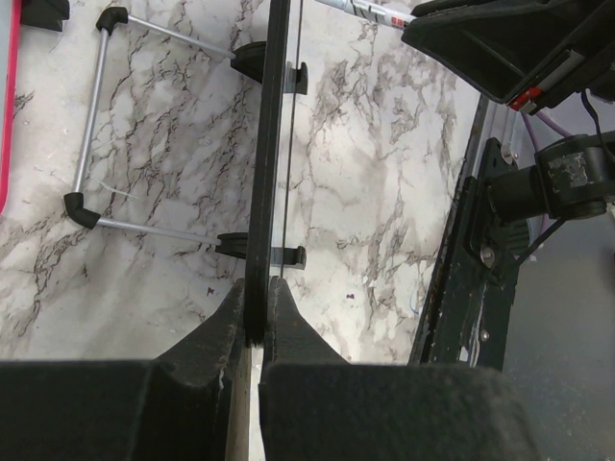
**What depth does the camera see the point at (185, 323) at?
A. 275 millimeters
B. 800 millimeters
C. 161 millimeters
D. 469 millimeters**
A. 275 millimeters

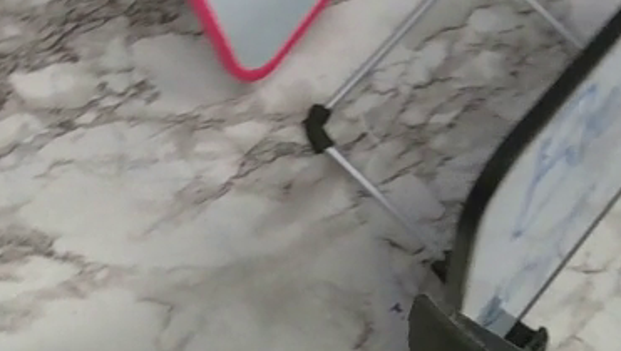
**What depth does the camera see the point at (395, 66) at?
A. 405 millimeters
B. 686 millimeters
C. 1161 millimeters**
A. 405 millimeters

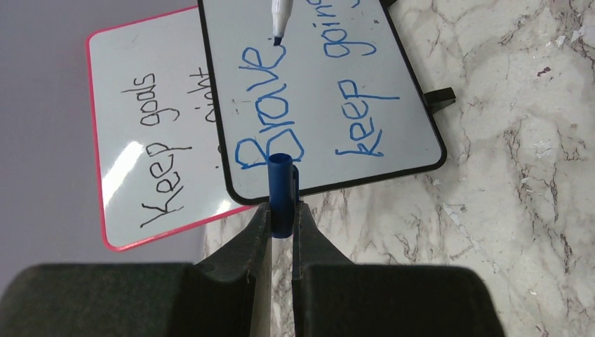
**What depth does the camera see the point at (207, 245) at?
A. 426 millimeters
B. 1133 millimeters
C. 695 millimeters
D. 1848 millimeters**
C. 695 millimeters

